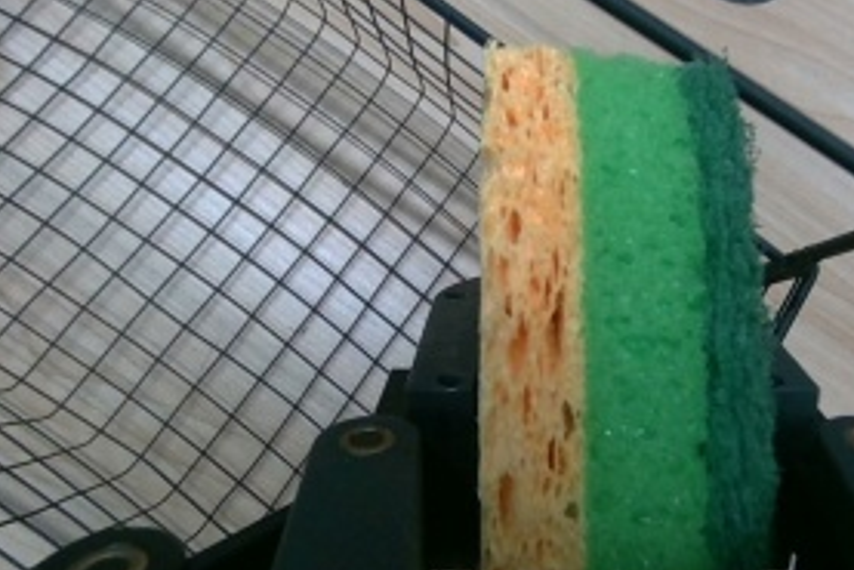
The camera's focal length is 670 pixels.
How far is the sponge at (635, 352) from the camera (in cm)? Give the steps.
True span: about 3.0 cm
Edge pixels: (482, 352), (769, 352)
Span in the image = 769 - 482 = 287 px
Distance from the camera = focal length * true span / span in the image = 670 * 3.0 / 287 = 7.0 cm
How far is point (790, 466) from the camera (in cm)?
7.8
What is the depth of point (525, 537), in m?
0.066
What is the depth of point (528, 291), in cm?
7.0
